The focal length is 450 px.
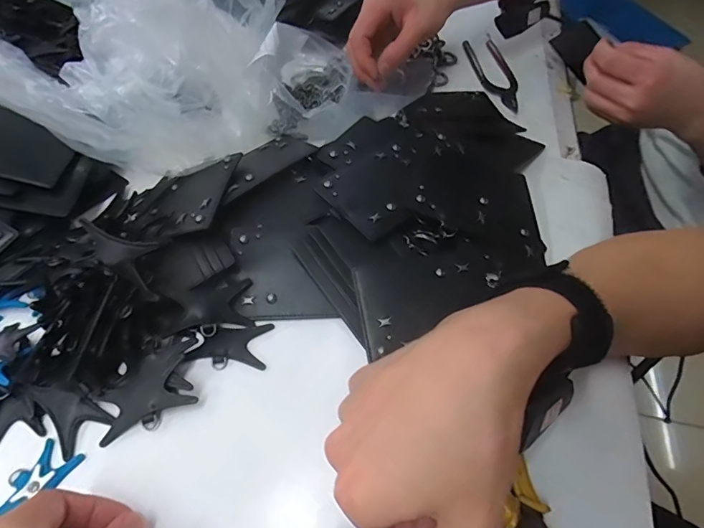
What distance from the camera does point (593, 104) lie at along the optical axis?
490 millimetres

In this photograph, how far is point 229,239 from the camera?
0.361 metres

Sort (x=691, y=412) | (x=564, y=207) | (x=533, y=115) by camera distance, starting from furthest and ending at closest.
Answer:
(x=691, y=412)
(x=533, y=115)
(x=564, y=207)

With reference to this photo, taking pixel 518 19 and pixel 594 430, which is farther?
pixel 518 19

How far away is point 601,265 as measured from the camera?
0.297 m

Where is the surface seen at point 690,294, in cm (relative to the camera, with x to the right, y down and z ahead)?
(21.3, 1.9, 28.0)

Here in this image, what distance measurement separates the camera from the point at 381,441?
0.209 metres

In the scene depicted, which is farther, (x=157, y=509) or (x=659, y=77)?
(x=659, y=77)

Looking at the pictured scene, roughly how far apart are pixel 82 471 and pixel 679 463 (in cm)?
135.5

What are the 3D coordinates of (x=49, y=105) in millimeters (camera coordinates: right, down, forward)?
(-241, -126, 355)

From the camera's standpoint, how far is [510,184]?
39.3 centimetres

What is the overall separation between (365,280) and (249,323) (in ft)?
0.307

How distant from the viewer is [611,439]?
297 millimetres

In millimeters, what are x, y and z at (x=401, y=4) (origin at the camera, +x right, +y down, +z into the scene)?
(48, -253, 435)

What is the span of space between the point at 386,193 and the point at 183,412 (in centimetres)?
22.2

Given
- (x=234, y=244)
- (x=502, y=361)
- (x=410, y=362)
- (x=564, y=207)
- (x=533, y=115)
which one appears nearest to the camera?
(x=502, y=361)

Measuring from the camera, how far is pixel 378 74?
458 millimetres

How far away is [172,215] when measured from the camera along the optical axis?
370 millimetres

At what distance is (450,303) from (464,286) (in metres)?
0.018

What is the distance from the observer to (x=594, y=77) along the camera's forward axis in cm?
47.2

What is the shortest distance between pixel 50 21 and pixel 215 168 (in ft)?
1.227

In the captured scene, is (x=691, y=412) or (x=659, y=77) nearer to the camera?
(x=659, y=77)

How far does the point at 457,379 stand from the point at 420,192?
19.2 cm
